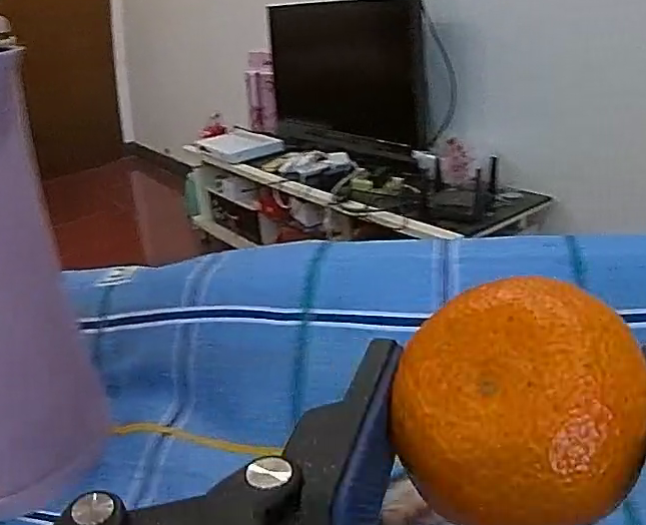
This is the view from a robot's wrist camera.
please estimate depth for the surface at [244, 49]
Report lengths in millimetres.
2702 millimetres, roughly.
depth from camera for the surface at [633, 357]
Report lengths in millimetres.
Close to 92 millimetres.
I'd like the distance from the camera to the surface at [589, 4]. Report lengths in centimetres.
About 129.0 centimetres.
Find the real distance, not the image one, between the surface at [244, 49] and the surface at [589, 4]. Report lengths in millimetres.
Somewhere around 1767 millimetres.
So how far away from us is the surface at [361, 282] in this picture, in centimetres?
The depth is 36.3 centimetres.
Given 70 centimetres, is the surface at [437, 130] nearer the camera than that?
No
